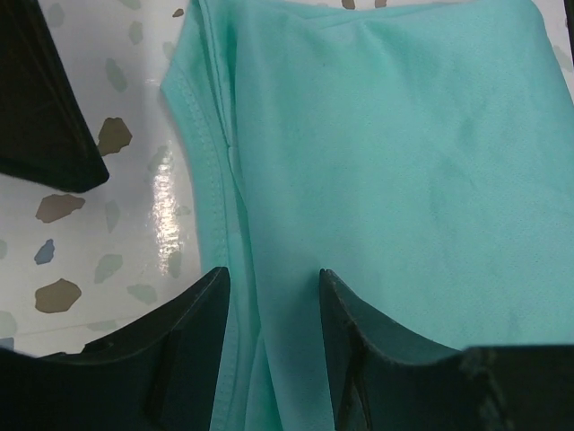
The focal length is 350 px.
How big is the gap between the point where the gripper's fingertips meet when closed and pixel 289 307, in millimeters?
20

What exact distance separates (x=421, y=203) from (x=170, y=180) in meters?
0.126

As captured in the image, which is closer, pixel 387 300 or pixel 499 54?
pixel 387 300

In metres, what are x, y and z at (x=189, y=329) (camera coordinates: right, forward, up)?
(-0.025, 0.086, -0.028)

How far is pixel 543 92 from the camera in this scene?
0.630 feet

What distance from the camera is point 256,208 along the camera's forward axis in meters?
0.163

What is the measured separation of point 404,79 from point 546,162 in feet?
0.294

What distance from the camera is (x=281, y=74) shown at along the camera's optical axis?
0.566 ft

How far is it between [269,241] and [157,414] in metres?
0.101

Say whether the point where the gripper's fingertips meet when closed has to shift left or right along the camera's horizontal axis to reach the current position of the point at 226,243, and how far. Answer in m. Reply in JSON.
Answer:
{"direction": "left", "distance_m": 0.024}

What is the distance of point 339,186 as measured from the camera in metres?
0.170

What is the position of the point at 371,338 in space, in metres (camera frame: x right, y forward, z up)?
(0.018, 0.077, -0.027)

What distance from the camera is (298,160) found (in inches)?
6.63

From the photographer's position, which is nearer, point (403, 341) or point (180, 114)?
point (403, 341)

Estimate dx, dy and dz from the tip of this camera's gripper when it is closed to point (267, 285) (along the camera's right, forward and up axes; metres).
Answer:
(-0.003, 0.011, -0.006)

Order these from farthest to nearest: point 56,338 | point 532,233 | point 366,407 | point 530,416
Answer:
point 532,233 → point 56,338 → point 366,407 → point 530,416

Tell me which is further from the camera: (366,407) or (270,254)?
(270,254)

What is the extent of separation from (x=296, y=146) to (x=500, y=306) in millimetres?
130

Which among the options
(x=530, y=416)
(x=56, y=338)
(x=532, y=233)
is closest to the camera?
(x=530, y=416)

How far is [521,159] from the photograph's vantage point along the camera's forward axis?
186 millimetres

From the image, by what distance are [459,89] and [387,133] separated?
49mm

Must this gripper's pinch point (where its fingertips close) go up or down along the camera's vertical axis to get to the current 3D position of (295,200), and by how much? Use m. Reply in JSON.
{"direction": "up", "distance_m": 0.033}

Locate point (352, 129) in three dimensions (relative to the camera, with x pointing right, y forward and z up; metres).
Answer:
(0.030, 0.175, 0.044)

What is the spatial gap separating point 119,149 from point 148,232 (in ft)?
0.137

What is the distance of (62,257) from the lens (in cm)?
15.8

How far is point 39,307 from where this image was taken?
0.155 meters

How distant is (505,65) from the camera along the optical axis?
190mm
